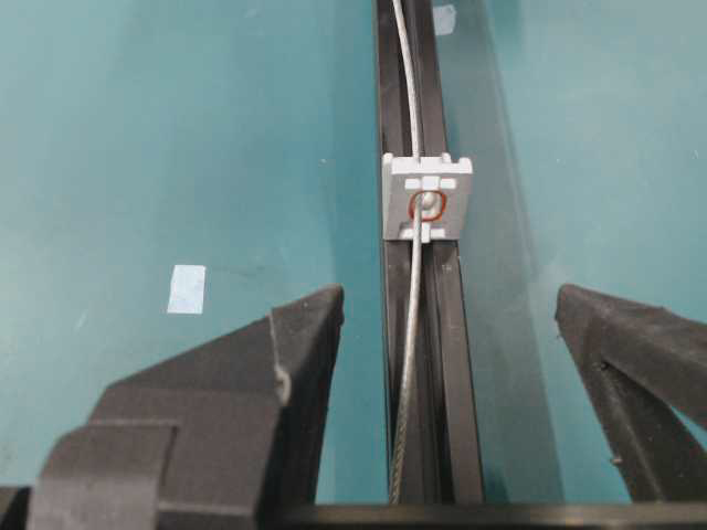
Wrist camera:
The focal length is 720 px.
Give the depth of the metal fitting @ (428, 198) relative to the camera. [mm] Roughly 172mm from the viewpoint.
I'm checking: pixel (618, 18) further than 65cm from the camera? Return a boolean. false
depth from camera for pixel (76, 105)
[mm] 266mm from the camera.
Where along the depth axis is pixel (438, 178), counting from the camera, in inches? Maybe 6.6in.
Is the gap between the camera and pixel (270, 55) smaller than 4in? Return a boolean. false
